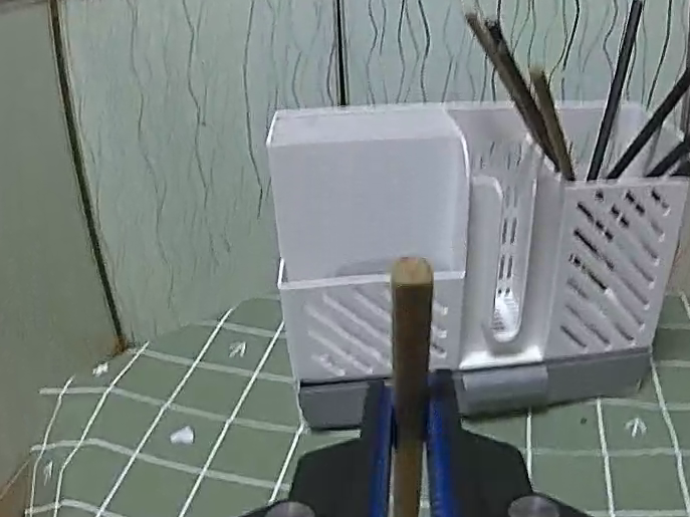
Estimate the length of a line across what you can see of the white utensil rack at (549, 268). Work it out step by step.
Physical size ~ 23.8 cm
Edge pixels: (279, 269), (675, 239)
Apparent size = sqrt((675 - 279)**2 + (269 - 239)**2) = 397 px
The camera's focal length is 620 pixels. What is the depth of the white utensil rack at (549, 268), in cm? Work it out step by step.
Depth = focal length * physical size / apparent size = 620 * 23.8 / 397 = 37.2 cm
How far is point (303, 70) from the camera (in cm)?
78.5
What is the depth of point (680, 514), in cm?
31.0
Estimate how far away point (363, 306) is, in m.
0.348
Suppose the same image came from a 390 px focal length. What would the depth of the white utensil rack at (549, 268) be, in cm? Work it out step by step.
Depth = focal length * physical size / apparent size = 390 * 23.8 / 397 = 23.4 cm
